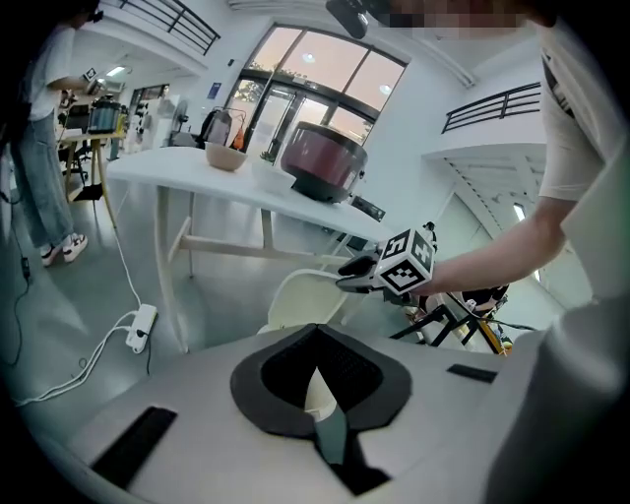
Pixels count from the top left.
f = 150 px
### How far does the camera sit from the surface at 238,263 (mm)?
1098 mm

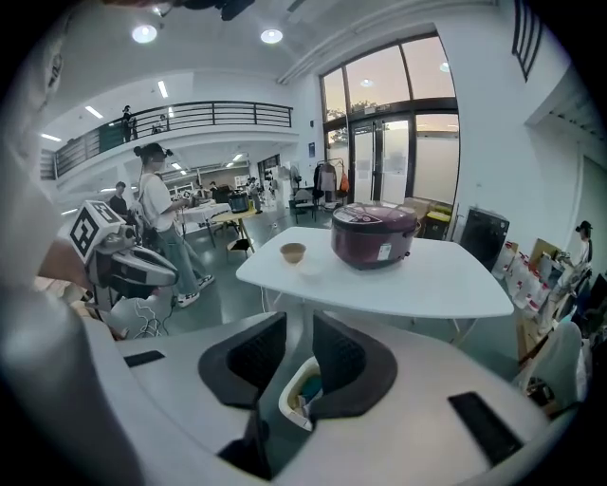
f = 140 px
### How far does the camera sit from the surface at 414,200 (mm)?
2301 mm

